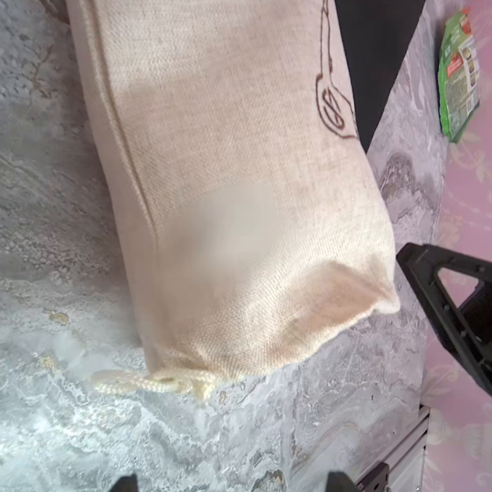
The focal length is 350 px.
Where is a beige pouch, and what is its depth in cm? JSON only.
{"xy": [256, 234], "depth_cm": 13.2}
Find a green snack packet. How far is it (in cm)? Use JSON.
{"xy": [457, 59], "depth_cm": 48.6}
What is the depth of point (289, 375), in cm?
30.4
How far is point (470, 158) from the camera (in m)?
0.593
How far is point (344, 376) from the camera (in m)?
0.382
